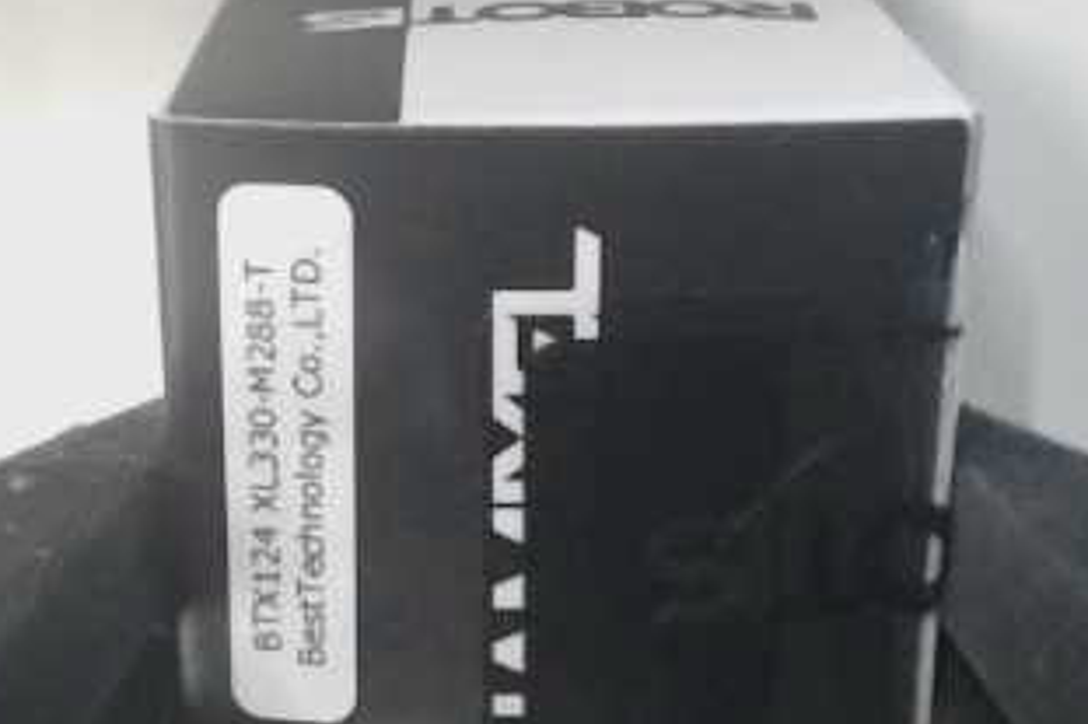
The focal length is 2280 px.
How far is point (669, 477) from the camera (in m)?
0.13
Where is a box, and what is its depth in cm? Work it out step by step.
Position in the image: (561, 264)
Edges: (176, 473), (946, 473)
Size in pixels = 946 − 176 = 770 px
Actual size ≈ 4.4 cm
Distance from the camera = focal length × actual size ÷ size in pixels = 2280 × 4.4 ÷ 770 = 13.0 cm
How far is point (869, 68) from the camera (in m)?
0.14
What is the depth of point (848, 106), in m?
0.13
